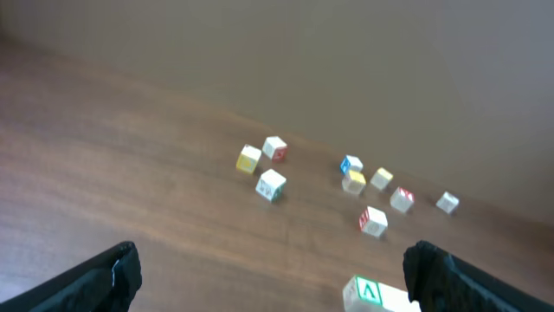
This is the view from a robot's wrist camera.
In camera coordinates, pixel (441, 141) has a depth of twenty-five inches.
The depth of pixel (363, 217) is seventeen inches.
The image puts pixel (38, 262) at a depth of nine inches.
Pixel (177, 140) lies at a distance from pixel (537, 212) of about thirty-six inches.
Of the two, pixel (493, 142) and pixel (296, 293), the farther is pixel (493, 142).
The camera's distance to pixel (537, 212) comes out to twenty-nine inches.
As the crow flies, pixel (296, 293) to pixel (363, 217) is seven inches.
From pixel (441, 141) to pixel (493, 142) it is five inches.
